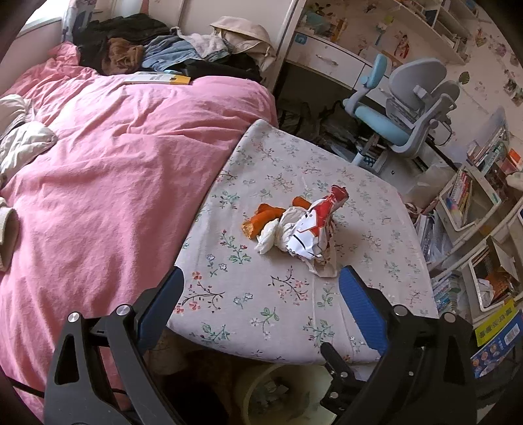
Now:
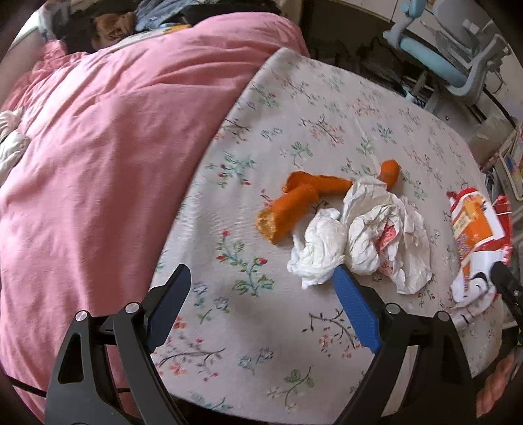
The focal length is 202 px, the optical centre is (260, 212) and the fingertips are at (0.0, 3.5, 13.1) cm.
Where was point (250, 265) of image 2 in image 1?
[238, 248]
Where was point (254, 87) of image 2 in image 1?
[239, 150]
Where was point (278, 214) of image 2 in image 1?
[253, 223]
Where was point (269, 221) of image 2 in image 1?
[248, 227]
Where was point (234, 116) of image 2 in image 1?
[227, 169]
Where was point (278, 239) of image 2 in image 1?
[253, 237]
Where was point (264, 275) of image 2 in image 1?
[245, 254]
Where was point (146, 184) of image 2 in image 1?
[179, 198]
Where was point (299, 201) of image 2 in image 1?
[265, 218]
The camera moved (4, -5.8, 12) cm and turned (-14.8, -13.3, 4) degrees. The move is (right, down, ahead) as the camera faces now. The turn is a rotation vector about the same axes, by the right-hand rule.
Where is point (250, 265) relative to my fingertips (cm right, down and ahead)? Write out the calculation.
Match in image 1: (238, 248)
Lens distortion: small
Corrected for the turn = (238, 248) rotated by (14.8, 13.3, -4) degrees = (286, 195)
Parallax in y = 195 - 265 = -70 px
Pixels from centre = 195 - 212 = -17 px
Depth = (focal length * move down - pixels from centre * move ahead) / parallax = (202 * (-5.8) - (-17) * 12) / (-70) = (-1171.6 - (-204)) / (-70) = -967.6 / (-70) = 13.8 cm
Right of the camera = (x - centre x) * depth / focal length = (250 - 260) * 13.8 / 202 = -0.7 cm
Down from the camera = (y - centre y) * depth / focal length = (265 - 212) * 13.8 / 202 = 3.6 cm
From the fingertips = (right, down, depth) - fingertips = (-0.7, 3.6, 13.8) - (0.0, 3.5, 13.1) = (-0.7, 0.1, 0.7) cm
Between the fingers? maybe
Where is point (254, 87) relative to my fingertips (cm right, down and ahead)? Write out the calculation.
Match in image 1: (239, 150)
Lens distortion: significant, but it mostly cancels in the depth
Corrected for the turn = (239, 150) rotated by (14.8, 13.3, -4) degrees = (280, 86)
Parallax in x = 280 - 254 = 26 px
Pixels from centre = 280 - 260 = 20 px
Depth = (focal length * move right - pixels from centre * move ahead) / parallax = (202 * 4 - 20 * 12) / 26 = (808 - 240) / 26 = 568 / 26 = 21.8 cm
Right of the camera ~ -0.8 cm
Down from the camera ~ -15.7 cm
From the fingertips = (right, down, depth) - fingertips = (-0.8, -15.7, 21.8) - (0.0, 3.5, 13.1) = (-0.8, -19.2, 8.7) cm
Between the fingers? no
